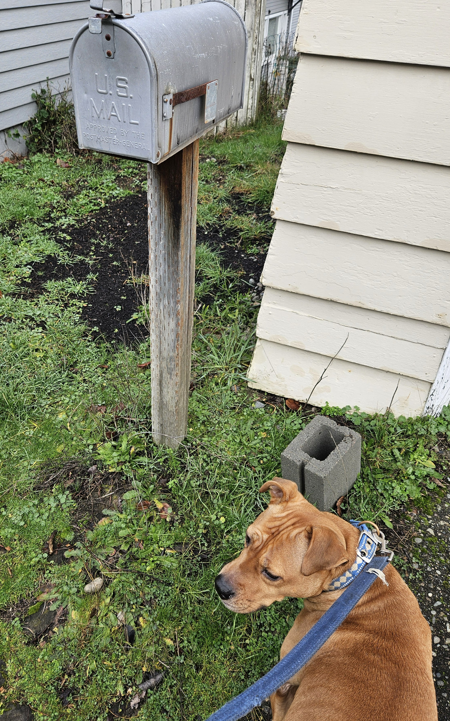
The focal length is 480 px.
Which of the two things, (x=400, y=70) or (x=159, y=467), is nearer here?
(x=400, y=70)

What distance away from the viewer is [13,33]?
5.85m

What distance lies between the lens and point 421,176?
2.42 metres

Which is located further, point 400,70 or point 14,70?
point 14,70

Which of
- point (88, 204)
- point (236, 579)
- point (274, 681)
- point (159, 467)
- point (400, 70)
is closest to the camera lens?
point (274, 681)

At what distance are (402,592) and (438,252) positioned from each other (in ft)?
5.56

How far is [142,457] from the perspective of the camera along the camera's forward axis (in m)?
2.88

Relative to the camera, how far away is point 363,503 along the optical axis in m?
2.70

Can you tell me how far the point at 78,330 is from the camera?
378 centimetres

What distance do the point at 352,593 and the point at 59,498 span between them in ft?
5.74

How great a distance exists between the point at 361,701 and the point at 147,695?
1.00 metres

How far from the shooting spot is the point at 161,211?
2.12 meters

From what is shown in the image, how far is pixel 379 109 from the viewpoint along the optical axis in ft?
7.68

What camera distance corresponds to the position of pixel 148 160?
1.56m

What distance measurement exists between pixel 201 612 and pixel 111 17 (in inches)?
92.6

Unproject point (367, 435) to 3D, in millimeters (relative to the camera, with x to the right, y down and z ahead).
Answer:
(925, 483, 3089)

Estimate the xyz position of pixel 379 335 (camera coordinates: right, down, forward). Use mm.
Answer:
(951, -154, 2943)

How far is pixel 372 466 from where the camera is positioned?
2900 mm

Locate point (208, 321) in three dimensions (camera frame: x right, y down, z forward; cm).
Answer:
(-13, -32, 389)

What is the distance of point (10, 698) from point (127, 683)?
0.49m

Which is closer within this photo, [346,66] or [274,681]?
[274,681]

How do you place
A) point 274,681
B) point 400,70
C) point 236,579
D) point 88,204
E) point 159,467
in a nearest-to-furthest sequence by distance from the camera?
point 274,681
point 236,579
point 400,70
point 159,467
point 88,204

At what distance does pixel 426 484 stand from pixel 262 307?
1509 millimetres
